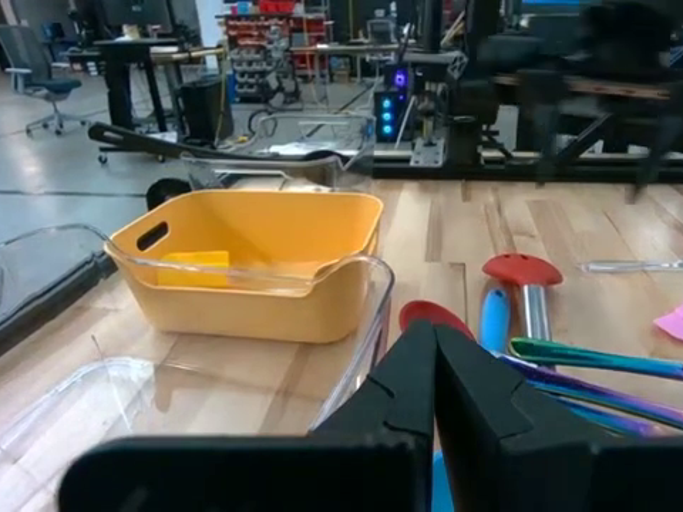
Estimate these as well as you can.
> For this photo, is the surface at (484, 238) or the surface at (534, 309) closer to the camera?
the surface at (534, 309)
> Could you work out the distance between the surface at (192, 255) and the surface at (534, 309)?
31.5 cm
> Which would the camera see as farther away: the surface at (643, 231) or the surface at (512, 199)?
the surface at (512, 199)
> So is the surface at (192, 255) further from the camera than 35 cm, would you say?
yes
